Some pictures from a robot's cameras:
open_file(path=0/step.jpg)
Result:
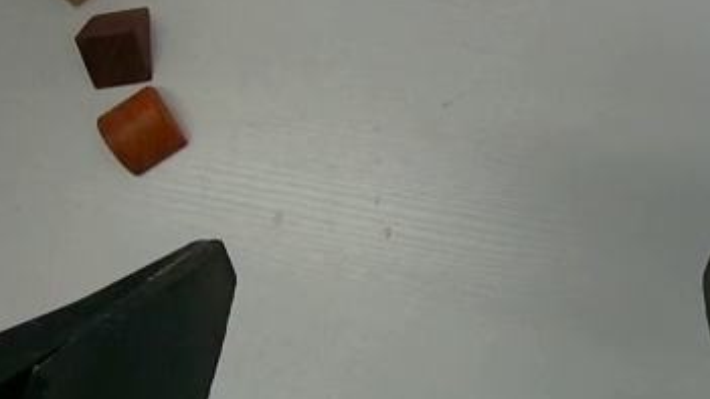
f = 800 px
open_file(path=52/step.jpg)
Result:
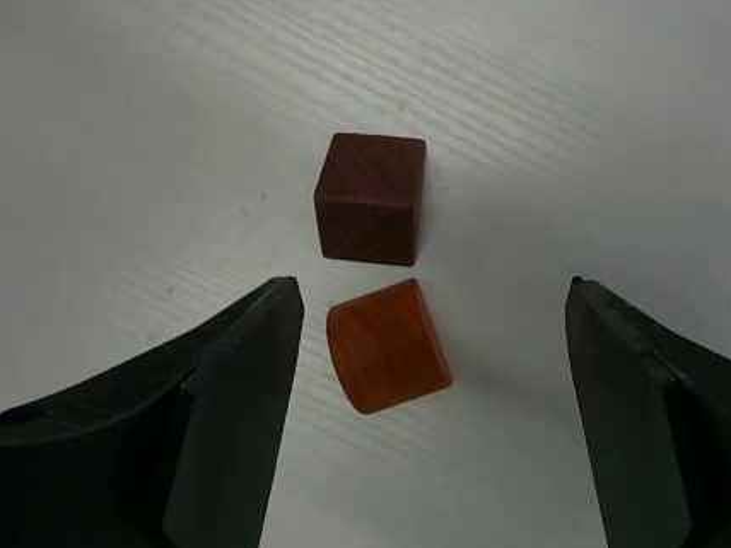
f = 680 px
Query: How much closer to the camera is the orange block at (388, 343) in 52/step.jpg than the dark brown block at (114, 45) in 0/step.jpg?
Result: 18.4 cm
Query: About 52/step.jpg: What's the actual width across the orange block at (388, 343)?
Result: approximately 3.2 cm
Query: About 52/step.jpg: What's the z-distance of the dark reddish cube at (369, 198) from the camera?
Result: approximately 19.3 cm
